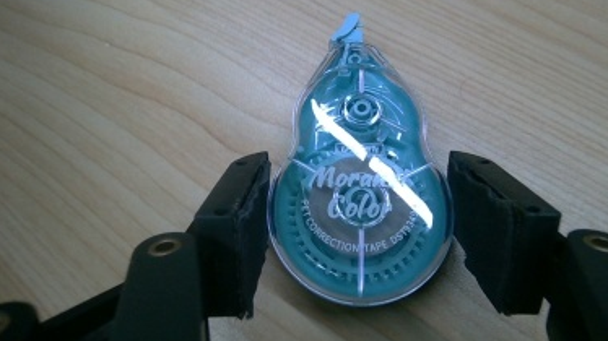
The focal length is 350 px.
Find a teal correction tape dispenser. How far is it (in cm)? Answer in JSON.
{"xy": [360, 210], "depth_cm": 8.2}
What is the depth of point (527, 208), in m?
0.068
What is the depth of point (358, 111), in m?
0.090
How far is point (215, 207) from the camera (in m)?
0.070
